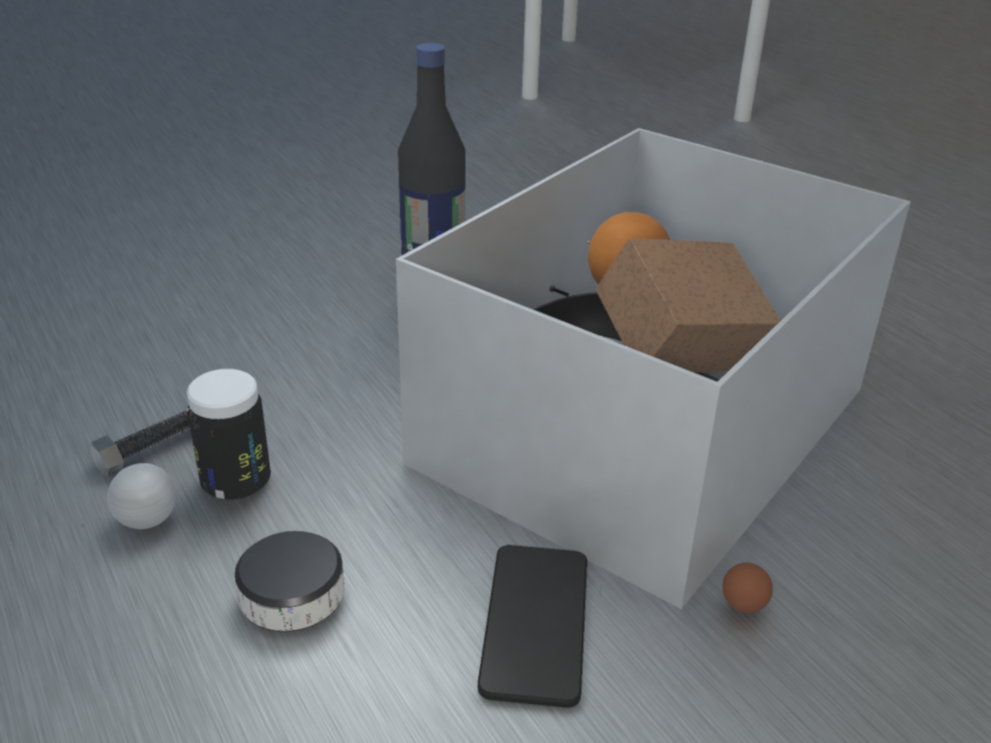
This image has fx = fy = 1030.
**If I'm looking through this camera, how far away is the can near column 289, row 580? (Unit: centimetres) A rough figure will do. Answer in a sentence.**
The distance between the lens and the can near column 289, row 580 is 80 cm.

**Estimate the camera's range to pixel column 393, row 226. (Unit: centimetres) A rough figure will do. Answer in a sentence.**
In this image, the depth of pixel column 393, row 226 is roughly 141 cm.

**Tell me the distance between the camera and the bottle near column 430, row 159. (Unit: centimetres) A rough figure will do. Answer in a sentence.**
In this image, the depth of the bottle near column 430, row 159 is roughly 112 cm.

**What's the depth to the jar near column 228, row 433? (Unit: centimetres) A rough figure will do. Answer in a sentence.**
From the viewpoint of this photo, the jar near column 228, row 433 is 89 cm away.

